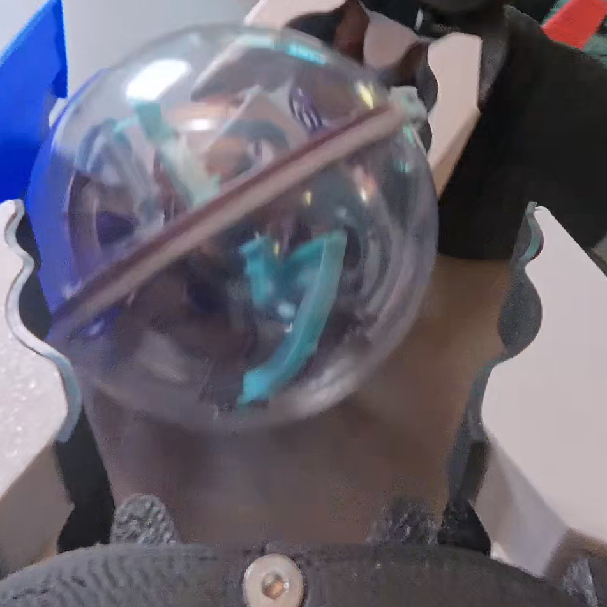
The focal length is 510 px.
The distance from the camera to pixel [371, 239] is 0.157 meters.
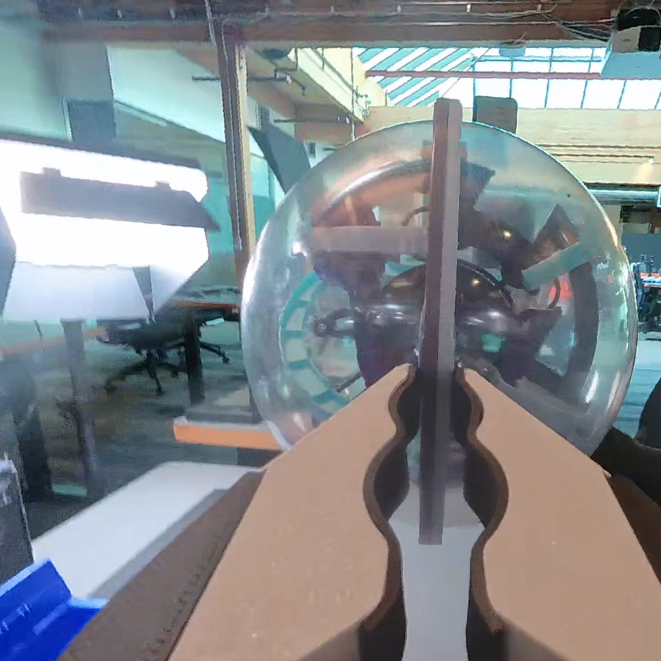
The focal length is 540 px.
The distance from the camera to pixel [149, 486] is 0.931 meters.
